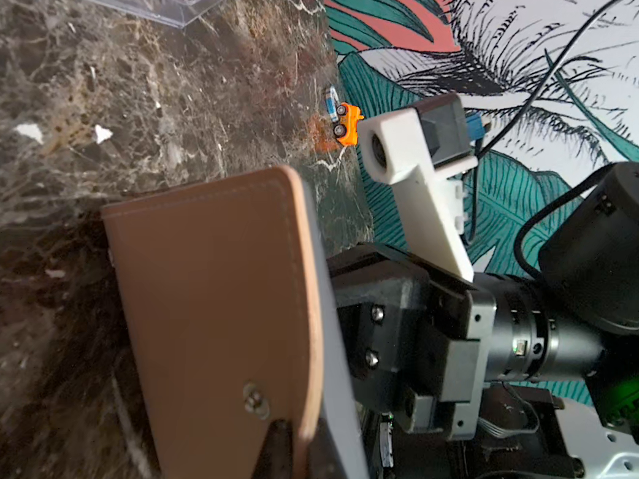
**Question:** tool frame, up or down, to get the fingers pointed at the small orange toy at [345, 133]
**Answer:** It's down.

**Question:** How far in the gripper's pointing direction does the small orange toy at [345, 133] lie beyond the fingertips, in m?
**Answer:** 0.401 m ahead.

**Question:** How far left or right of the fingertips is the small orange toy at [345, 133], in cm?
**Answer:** 5.7 cm to the right, more or less.

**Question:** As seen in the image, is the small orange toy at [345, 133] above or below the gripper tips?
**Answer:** In the image, the small orange toy at [345, 133] is above the gripper tips.

